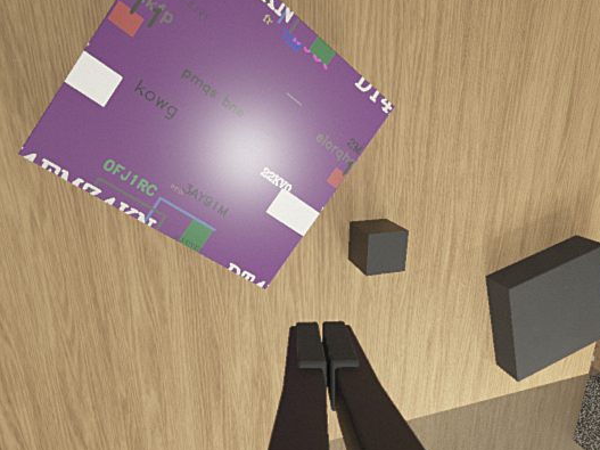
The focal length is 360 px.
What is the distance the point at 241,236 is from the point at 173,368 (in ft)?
0.568

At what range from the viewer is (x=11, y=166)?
26.3 centimetres

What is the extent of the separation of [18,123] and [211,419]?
326 millimetres

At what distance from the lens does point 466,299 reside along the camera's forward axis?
0.438m

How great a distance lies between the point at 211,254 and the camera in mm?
268

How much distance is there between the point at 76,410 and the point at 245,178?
0.277m

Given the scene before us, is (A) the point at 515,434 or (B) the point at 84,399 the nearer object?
(B) the point at 84,399

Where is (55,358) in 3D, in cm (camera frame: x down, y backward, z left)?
(11.7, -31.5, 21.6)

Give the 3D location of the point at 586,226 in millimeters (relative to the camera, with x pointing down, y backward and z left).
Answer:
(1, -462, -358)

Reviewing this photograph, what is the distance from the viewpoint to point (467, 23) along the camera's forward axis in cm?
33.6

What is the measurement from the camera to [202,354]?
357 millimetres

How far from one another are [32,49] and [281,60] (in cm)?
17.9

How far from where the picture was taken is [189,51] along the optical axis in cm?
22.5

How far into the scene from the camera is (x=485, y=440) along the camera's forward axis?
75.73 inches

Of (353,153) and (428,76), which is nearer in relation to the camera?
(353,153)

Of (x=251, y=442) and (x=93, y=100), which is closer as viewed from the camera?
(x=93, y=100)

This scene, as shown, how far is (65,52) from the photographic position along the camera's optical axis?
9.93 inches
